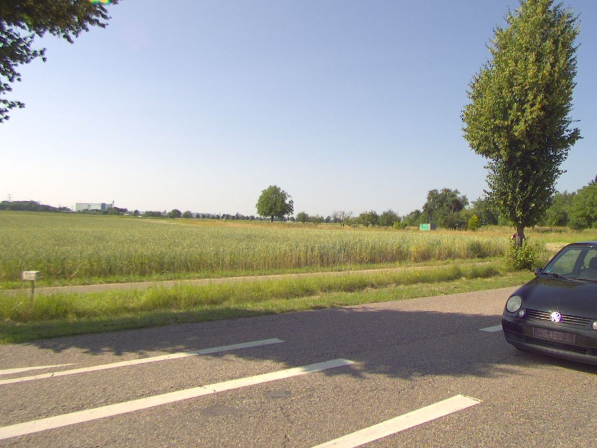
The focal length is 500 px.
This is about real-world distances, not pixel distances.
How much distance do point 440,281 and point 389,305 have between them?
655cm

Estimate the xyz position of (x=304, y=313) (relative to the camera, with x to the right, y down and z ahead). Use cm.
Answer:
(11, 158, 913)

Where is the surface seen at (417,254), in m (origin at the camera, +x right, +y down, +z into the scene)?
(5.73, 1.38, 23.53)

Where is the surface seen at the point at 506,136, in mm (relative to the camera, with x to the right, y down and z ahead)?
(7802, -3171, 18360)

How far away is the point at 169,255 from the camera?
16.4m

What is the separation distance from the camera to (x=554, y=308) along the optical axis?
563 cm

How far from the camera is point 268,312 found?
9121mm

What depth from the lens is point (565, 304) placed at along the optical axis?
215 inches

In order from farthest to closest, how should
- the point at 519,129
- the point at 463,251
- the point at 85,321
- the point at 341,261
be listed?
the point at 463,251
the point at 341,261
the point at 519,129
the point at 85,321

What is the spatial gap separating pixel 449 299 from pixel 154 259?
31.0 feet

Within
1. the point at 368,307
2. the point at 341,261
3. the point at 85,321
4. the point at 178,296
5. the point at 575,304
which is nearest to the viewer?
the point at 575,304

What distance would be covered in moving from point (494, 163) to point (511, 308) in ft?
46.9

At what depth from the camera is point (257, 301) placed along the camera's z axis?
1165cm

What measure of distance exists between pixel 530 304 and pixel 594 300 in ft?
2.26

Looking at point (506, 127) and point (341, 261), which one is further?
point (341, 261)

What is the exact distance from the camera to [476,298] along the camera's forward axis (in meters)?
11.2

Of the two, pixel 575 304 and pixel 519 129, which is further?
pixel 519 129

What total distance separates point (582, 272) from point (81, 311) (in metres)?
8.53

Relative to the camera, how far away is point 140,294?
1073 cm

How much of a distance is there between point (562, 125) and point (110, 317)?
54.3 ft

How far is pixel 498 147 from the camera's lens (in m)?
18.7

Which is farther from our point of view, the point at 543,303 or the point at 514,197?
the point at 514,197

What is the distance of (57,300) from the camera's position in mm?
9232
